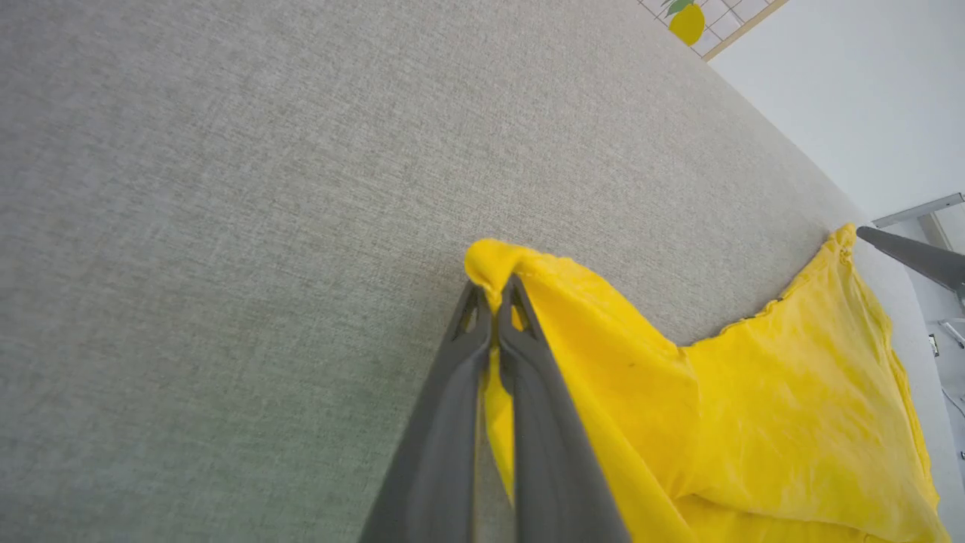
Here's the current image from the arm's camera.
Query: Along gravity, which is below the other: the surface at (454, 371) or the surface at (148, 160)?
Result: The surface at (148, 160) is lower.
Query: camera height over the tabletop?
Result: The camera is at 0.132 m.
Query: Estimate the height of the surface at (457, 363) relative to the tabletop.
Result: Its height is 0.060 m.
